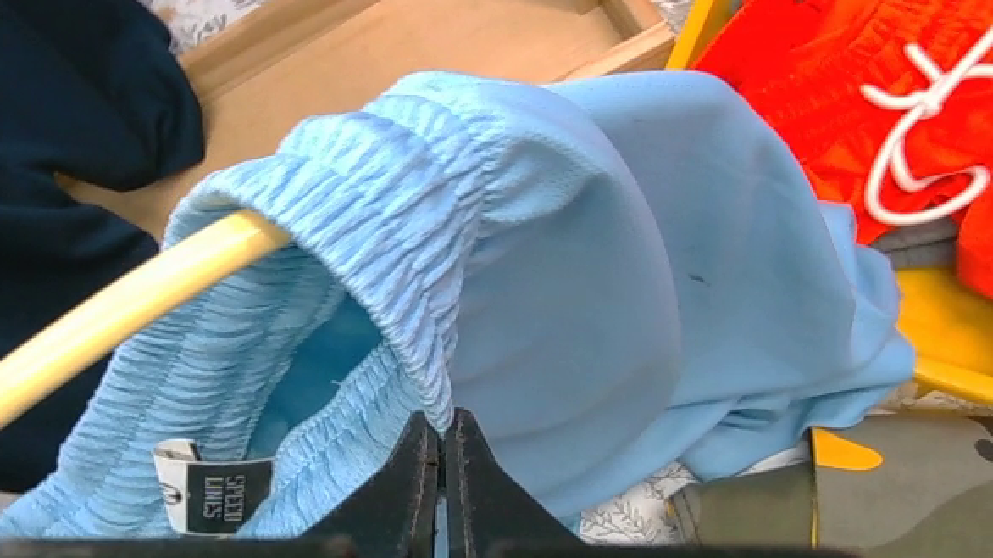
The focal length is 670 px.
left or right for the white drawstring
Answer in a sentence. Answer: It's right for the white drawstring.
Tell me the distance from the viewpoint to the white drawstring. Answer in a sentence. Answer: It's about 350mm away.
